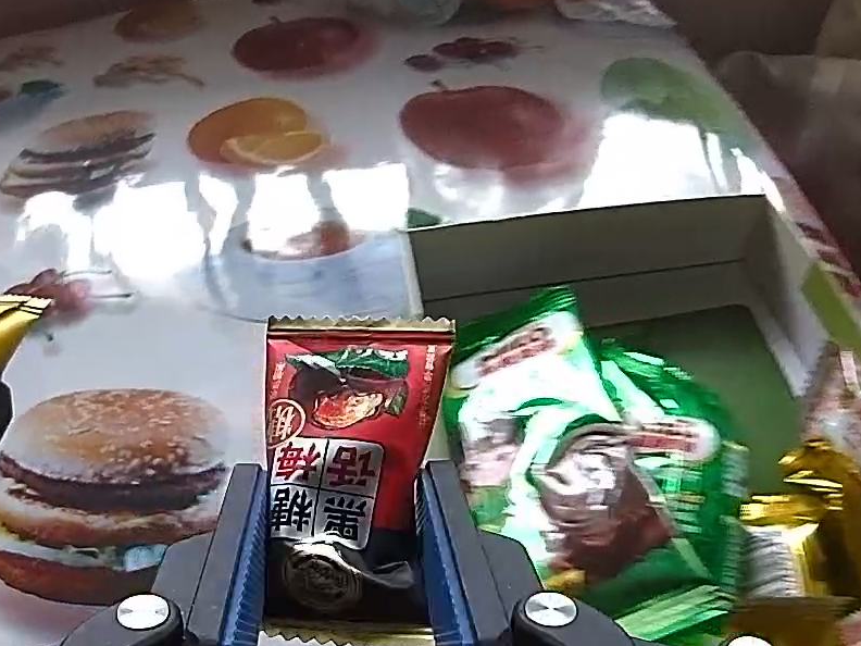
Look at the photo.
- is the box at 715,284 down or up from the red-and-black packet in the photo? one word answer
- up
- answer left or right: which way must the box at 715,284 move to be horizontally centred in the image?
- left
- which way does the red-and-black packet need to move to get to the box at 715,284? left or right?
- right
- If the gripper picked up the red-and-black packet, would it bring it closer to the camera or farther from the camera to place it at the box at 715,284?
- farther
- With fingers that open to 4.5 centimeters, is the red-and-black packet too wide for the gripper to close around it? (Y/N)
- N
